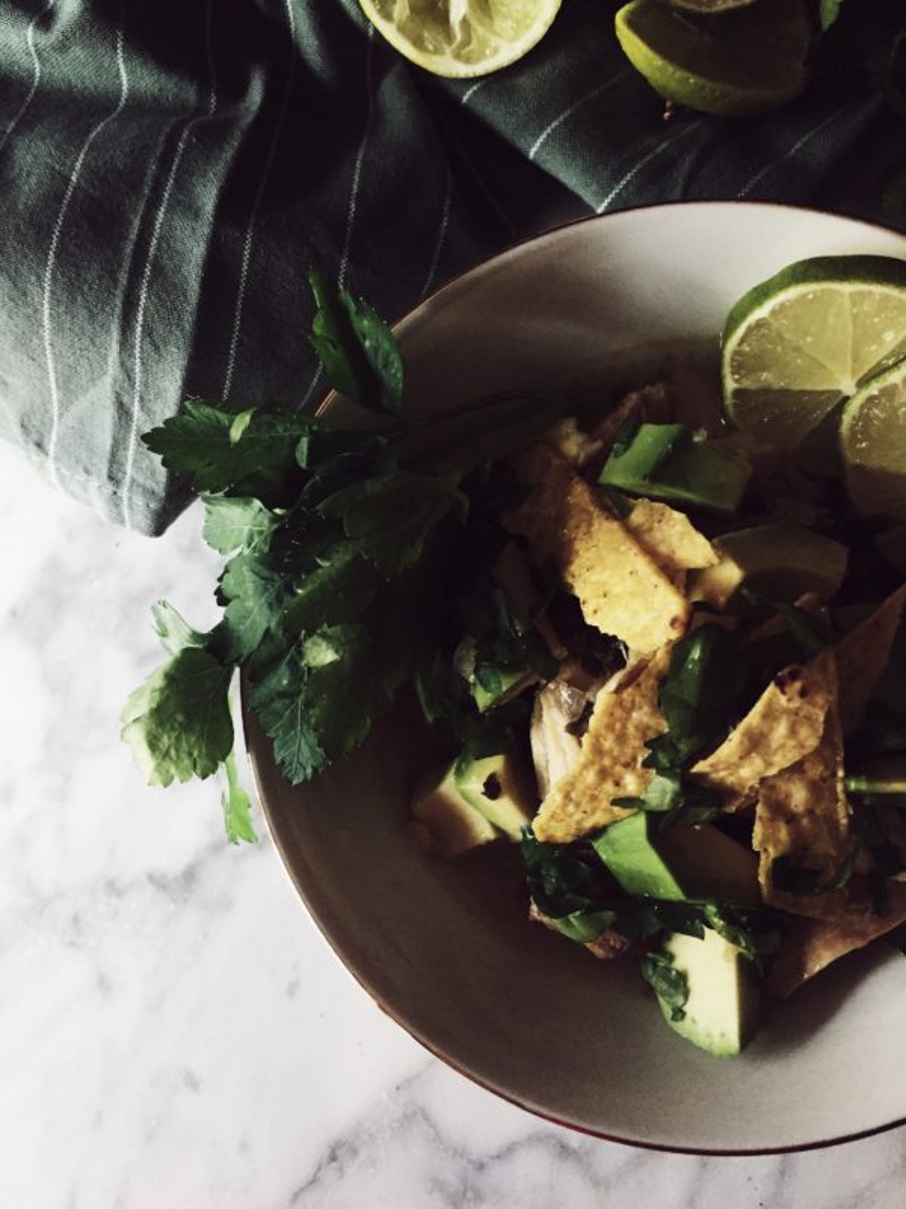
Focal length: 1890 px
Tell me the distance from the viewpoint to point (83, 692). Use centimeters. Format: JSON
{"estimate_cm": 46.8}
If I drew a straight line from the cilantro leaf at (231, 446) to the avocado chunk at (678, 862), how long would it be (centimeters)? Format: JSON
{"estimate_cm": 11.5}
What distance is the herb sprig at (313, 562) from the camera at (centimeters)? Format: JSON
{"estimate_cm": 35.8}
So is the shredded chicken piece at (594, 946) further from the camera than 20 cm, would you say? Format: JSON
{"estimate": true}
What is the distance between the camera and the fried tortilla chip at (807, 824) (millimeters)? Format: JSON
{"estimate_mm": 356}
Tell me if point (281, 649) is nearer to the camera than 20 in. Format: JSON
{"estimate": true}
